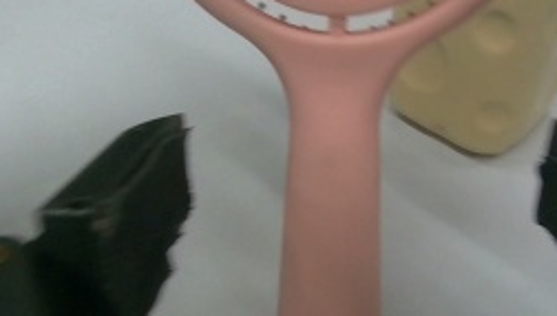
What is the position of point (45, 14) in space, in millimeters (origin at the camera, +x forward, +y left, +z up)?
(405, 193, 120)

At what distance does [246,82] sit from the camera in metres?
0.32

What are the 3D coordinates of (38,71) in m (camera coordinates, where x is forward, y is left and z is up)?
(0.347, 0.168, 0.061)

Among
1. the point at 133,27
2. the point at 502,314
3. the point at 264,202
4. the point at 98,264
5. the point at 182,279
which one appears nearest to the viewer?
the point at 98,264

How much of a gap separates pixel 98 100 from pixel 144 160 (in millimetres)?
262

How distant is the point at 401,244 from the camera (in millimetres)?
227

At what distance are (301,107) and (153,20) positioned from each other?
12.49 inches

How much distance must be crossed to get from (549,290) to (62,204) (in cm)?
20.8

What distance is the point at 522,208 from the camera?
9.28 inches

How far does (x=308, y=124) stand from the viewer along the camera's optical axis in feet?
0.35

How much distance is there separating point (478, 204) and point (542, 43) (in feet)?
0.28

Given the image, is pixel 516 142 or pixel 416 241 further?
pixel 516 142

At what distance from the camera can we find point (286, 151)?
0.28 meters

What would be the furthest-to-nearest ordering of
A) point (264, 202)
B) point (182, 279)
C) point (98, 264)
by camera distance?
point (264, 202) → point (182, 279) → point (98, 264)

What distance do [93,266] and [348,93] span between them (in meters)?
0.06

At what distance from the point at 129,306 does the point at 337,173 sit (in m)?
0.05

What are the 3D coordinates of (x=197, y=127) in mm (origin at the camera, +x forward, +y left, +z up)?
(295, 48, 19)

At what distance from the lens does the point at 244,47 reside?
0.35m

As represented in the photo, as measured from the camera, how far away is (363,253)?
110 mm

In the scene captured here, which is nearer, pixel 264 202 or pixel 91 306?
pixel 91 306

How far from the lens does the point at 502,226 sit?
0.23 m

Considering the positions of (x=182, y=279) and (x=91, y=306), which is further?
(x=182, y=279)

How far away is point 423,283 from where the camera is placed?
0.21 metres
